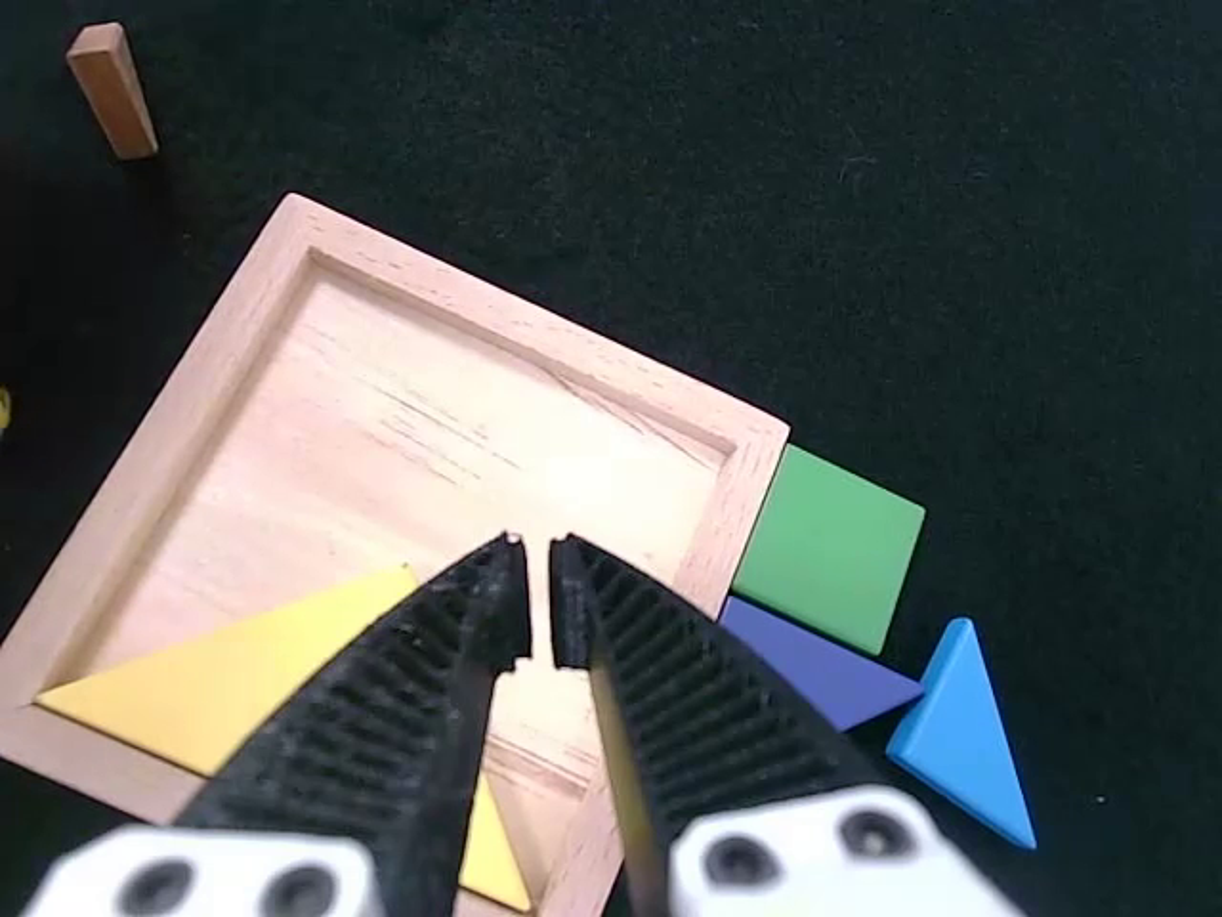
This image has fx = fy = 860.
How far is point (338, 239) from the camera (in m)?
0.19
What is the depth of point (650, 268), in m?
0.20
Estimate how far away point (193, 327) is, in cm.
18.3
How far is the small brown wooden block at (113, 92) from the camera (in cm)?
16.6
